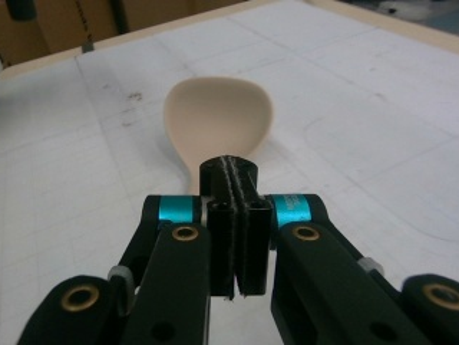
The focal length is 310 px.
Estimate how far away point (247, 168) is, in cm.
9.1
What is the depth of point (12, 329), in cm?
17.6
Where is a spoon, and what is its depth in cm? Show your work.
Pixel: (217, 107)
Edges: (172, 144), (271, 107)
Size in pixels = √((271 - 172)² + (144 - 107)²) = 106 px
Physical size ≈ 8.1 cm
Depth = focal length · physical size / size in pixels = 310 · 8.1 / 106 = 23.7 cm
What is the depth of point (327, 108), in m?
0.294
